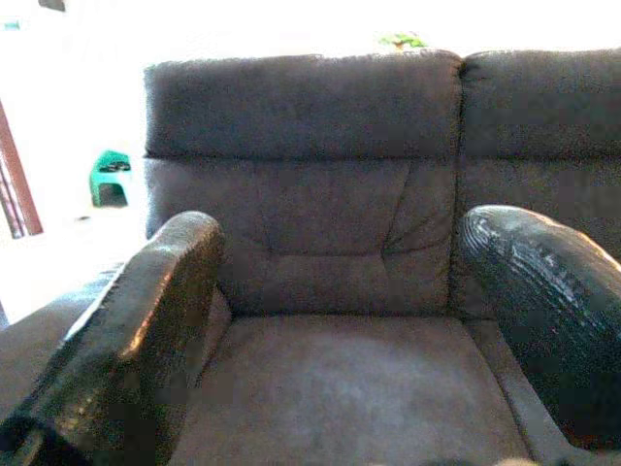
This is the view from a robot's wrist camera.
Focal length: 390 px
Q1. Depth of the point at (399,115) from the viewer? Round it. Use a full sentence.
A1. In camera coordinates, the point at (399,115) has a depth of 73 centimetres.

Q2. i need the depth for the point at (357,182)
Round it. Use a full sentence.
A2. The point at (357,182) lies at roughly 76 centimetres from the camera.

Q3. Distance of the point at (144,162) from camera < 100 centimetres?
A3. yes

